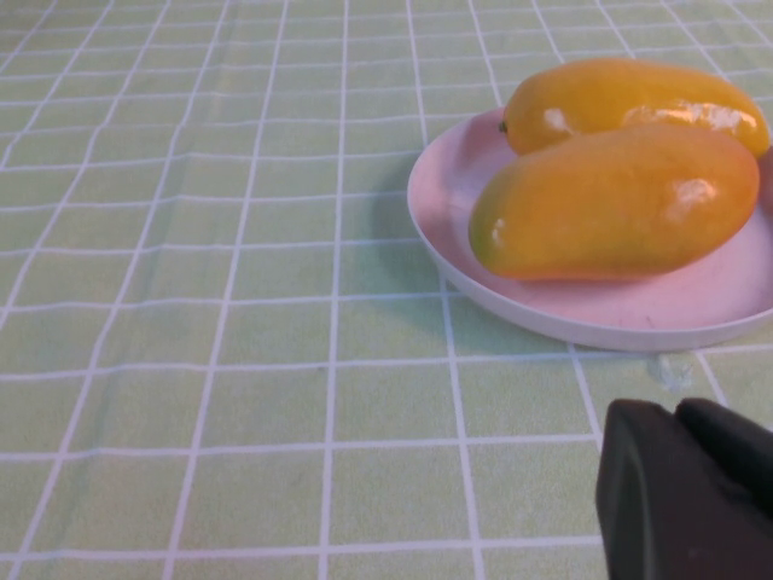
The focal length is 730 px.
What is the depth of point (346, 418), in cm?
26.8
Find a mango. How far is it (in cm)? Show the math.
Position in the image: (634, 202)
Edges: (469, 233), (759, 180)
Size in the image = √((759 − 469)² + (233 − 180)²) = 295 px
Physical size ≈ 11.5 cm
Depth = focal length × physical size ÷ size in the image = 730 × 11.5 ÷ 295 = 28.5 cm
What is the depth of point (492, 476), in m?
0.25
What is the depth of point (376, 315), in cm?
30.8
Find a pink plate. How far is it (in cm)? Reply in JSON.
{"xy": [702, 305], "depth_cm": 30.1}
